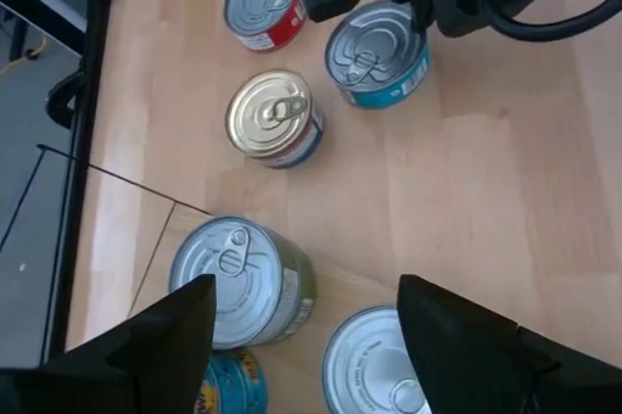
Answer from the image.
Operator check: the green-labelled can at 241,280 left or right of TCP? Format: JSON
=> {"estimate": "left"}
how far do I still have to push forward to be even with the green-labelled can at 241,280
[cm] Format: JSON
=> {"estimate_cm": 12.8}
